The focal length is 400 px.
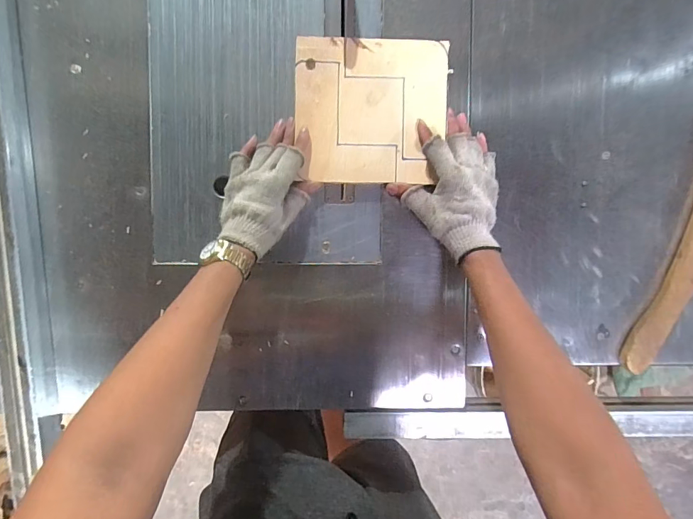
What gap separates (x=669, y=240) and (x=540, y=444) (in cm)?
36.3

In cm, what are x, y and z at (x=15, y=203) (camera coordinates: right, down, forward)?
(-38.0, -6.5, 44.2)

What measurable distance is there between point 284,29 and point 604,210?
0.475 meters

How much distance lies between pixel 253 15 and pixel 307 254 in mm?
305

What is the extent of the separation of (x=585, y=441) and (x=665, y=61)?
0.500 meters

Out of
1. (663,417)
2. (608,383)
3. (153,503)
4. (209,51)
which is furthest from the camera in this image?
(608,383)

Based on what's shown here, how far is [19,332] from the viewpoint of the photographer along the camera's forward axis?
1.464 feet

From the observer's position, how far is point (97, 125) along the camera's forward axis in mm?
482

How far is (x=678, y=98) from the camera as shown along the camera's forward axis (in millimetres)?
523

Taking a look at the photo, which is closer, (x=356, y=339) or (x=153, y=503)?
(x=153, y=503)

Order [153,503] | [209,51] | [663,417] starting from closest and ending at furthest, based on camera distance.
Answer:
[153,503], [209,51], [663,417]

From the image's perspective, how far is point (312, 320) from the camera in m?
0.516

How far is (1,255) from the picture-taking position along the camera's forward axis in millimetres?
440

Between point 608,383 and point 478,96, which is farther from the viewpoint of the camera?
point 608,383

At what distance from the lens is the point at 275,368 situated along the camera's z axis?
1.678 ft

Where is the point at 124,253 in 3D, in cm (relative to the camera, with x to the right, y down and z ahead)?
(-28.0, -0.8, 49.0)

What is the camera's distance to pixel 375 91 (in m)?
0.492

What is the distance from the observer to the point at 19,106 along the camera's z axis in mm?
458

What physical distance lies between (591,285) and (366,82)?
1.294ft

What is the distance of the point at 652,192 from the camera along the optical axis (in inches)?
20.76

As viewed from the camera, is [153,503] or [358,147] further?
[358,147]

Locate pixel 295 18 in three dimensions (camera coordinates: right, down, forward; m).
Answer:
(-0.065, -0.302, 0.494)

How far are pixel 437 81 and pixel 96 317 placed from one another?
524 mm
